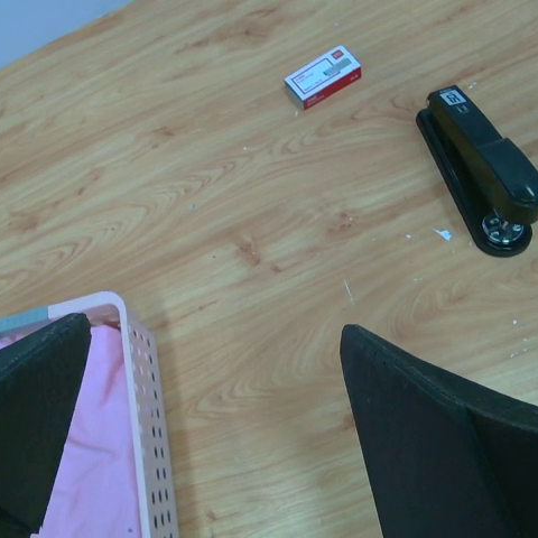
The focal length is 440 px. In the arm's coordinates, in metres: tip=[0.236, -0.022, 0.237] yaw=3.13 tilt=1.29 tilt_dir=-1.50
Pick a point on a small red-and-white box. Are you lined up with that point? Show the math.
Small red-and-white box: at (335, 70)
Going straight down, the gripper lands at: (291, 405)
Gap right in the picture ≈ 0.063 m
Gap up in the picture ≈ 0.324 m
Picture right, in the arm's axes = (cos(yaw), sin(yaw)) = (cos(3.13), sin(3.13)) = (-1.000, 0.012)
Picture up, in the arm's axes = (-sin(yaw), cos(yaw)) = (-0.012, -1.000)
Move = gap right × picture right + gap up × picture up = 0.063 × (-1.000, 0.012) + 0.324 × (-0.012, -1.000) = (-0.067, -0.323) m
Target = tip + move = (0.236, -0.022) + (-0.067, -0.323) = (0.169, -0.345) m
Length of the move = √((-0.067)² + (-0.323)²) = 0.330 m
Lined up (within 0.02 m)? 0.330 ≥ 0.02, so no
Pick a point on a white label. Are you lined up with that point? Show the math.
White label: at (452, 98)
Going straight down, the gripper lands at: (291, 405)
Gap right in the picture ≈ 0.153 m
Gap up in the picture ≈ 0.245 m
Picture right, in the arm's axes = (cos(yaw), sin(yaw)) = (cos(3.13), sin(3.13)) = (-1.000, 0.012)
Picture up, in the arm's axes = (-sin(yaw), cos(yaw)) = (-0.012, -1.000)
Move = gap right × picture right + gap up × picture up = 0.153 × (-1.000, 0.012) + 0.245 × (-0.012, -1.000) = (-0.156, -0.243) m
Target = tip + move = (0.236, -0.022) + (-0.156, -0.243) = (0.080, -0.265) m
Length of the move = √((-0.156)² + (-0.243)²) = 0.289 m
Lined up (within 0.02 m)? 0.289 ≥ 0.02, so no
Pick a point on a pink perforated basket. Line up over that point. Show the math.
Pink perforated basket: at (103, 307)
Going straight down, the gripper lands at: (291, 405)
Gap right in the picture ≈ -0.130 m
Gap up in the picture ≈ 0.065 m
Picture right, in the arm's axes = (cos(yaw), sin(yaw)) = (cos(3.13), sin(3.13)) = (-1.000, 0.012)
Picture up, in the arm's axes = (-sin(yaw), cos(yaw)) = (-0.012, -1.000)
Move = gap right × picture right + gap up × picture up = -0.130 × (-1.000, 0.012) + 0.065 × (-0.012, -1.000) = (0.129, -0.067) m
Target = tip + move = (0.236, -0.022) + (0.129, -0.067) = (0.365, -0.089) m
Length of the move = √(0.129² + (-0.067)²) = 0.145 m
Lined up before the move (within 0.02 m)? 0.145 ≥ 0.02, so no
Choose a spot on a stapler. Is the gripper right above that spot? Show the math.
Stapler: at (500, 193)
Going straight down, the gripper lands at: (291, 405)
Gap right in the picture ≈ 0.164 m
Gap up in the picture ≈ 0.140 m
Picture right, in the arm's axes = (cos(yaw), sin(yaw)) = (cos(3.13), sin(3.13)) = (-1.000, 0.012)
Picture up, in the arm's axes = (-sin(yaw), cos(yaw)) = (-0.012, -1.000)
Move = gap right × picture right + gap up × picture up = 0.164 × (-1.000, 0.012) + 0.140 × (-0.012, -1.000) = (-0.166, -0.138) m
Target = tip + move = (0.236, -0.022) + (-0.166, -0.138) = (0.070, -0.160) m
Length of the move = √((-0.166)² + (-0.138)²) = 0.216 m
Lined up (within 0.02 m)? 0.216 ≥ 0.02, so no
